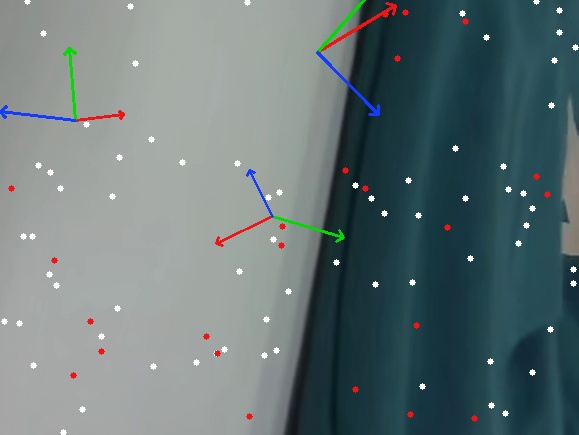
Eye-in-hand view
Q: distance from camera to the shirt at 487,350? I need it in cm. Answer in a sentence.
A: The photo places the shirt at 487,350 at a depth of 21.3 centimetres.
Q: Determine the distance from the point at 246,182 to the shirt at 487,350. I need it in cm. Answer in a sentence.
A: The distance of the point at 246,182 from the shirt at 487,350 is about 7.4 centimetres.
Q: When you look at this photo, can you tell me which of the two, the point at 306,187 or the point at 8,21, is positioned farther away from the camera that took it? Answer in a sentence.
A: Between the point at 8,21 and the point at 306,187, the one that lies farther from the camera is the point at 306,187.
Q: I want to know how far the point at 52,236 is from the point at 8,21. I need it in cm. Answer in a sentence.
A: distance from the point at 52,236 to the point at 8,21 is roughly 2.3 centimetres
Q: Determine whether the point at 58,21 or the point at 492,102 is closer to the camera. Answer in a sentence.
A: Of the point at 58,21 and the point at 492,102, the shallower in depth is the point at 58,21.
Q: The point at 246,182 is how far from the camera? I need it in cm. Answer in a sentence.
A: The point at 246,182 appears at a camera distance of 16.0 centimetres.
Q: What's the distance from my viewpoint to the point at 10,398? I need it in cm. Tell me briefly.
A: The point at 10,398 is at a depth of 11.1 centimetres.
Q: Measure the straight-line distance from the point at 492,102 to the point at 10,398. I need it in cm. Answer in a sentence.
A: The distance of the point at 492,102 from the point at 10,398 is about 14.4 centimetres.
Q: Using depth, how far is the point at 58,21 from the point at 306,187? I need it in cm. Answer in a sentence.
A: As the crow flies, the point at 58,21 to the point at 306,187 is 7.3 centimetres.
